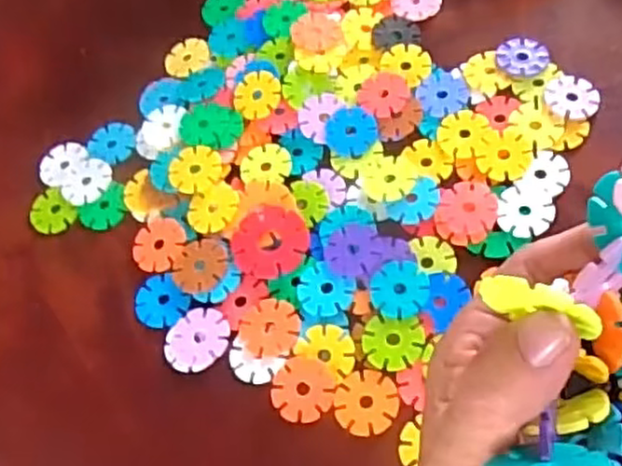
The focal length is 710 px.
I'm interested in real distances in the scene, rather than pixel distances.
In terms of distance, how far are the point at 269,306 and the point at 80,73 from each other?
23.7cm

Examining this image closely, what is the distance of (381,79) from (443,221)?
106 millimetres

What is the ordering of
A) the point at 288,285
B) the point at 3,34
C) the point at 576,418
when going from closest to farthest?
the point at 576,418 < the point at 288,285 < the point at 3,34

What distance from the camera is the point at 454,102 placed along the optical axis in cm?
41.6

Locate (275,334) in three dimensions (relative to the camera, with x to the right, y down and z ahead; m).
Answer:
(-0.018, 0.053, 0.376)

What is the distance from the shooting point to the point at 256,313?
1.259ft

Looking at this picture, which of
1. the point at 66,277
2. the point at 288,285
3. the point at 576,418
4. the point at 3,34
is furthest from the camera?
the point at 3,34

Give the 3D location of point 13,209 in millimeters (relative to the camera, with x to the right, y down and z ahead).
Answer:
(-183, -15, 455)

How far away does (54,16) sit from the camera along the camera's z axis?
1.757ft

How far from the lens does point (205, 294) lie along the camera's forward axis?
39.3cm

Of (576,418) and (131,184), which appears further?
(131,184)

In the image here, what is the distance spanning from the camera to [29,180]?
462 mm

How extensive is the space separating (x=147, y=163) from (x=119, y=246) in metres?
0.06

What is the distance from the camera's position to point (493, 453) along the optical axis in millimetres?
182

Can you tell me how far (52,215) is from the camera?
0.45m

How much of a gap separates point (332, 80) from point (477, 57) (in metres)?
0.09

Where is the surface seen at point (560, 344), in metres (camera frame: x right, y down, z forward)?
(0.060, 0.027, 0.167)

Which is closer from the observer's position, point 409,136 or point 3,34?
point 409,136

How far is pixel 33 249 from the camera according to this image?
1.450 feet

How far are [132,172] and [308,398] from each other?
0.18 metres

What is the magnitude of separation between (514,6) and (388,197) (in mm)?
163

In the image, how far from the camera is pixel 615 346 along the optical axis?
0.671 ft
